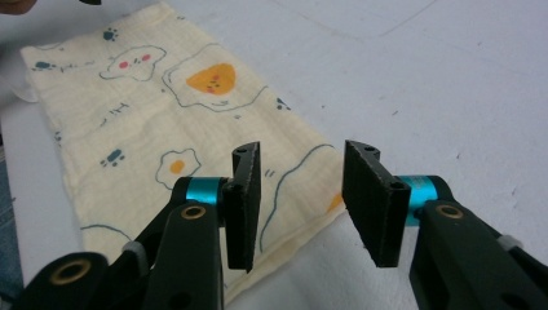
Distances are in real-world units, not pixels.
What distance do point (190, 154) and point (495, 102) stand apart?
7.35 inches

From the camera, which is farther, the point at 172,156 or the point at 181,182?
the point at 172,156

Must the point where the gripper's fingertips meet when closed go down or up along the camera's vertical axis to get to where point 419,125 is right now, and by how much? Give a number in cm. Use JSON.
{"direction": "up", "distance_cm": 2.3}

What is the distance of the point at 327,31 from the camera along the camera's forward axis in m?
0.230

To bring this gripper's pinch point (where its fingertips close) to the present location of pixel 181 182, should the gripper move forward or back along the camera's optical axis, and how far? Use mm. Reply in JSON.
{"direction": "back", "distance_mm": 31}

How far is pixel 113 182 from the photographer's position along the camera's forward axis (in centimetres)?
17.3

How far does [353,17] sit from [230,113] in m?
0.137

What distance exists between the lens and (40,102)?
228mm

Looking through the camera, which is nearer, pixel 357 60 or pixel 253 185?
pixel 253 185

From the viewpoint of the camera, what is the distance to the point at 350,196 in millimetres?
97

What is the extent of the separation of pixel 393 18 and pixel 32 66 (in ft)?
1.028

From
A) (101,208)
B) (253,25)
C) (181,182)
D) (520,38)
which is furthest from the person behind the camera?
(253,25)

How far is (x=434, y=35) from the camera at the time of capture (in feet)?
0.674

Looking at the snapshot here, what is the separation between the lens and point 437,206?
0.227 feet

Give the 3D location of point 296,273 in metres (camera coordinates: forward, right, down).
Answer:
(0.129, 0.011, 0.055)

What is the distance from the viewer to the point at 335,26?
232 millimetres

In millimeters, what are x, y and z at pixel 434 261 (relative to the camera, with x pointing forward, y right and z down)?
(61, 35, 23)

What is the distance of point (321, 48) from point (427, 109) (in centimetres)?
9.3

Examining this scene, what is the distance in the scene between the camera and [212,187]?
0.079 meters

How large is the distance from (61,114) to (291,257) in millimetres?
208

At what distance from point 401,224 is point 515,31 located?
0.682 feet

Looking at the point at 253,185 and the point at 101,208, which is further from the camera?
the point at 101,208

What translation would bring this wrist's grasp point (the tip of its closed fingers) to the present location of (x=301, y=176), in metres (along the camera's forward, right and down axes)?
(0.045, 0.007, 0.006)

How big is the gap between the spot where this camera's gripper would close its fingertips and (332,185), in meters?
0.046

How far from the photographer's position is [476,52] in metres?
0.188

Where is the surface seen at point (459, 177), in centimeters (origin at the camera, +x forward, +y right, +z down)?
(14.1, 9.4, 1.2)

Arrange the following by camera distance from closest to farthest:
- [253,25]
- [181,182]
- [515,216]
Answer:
[181,182] < [515,216] < [253,25]
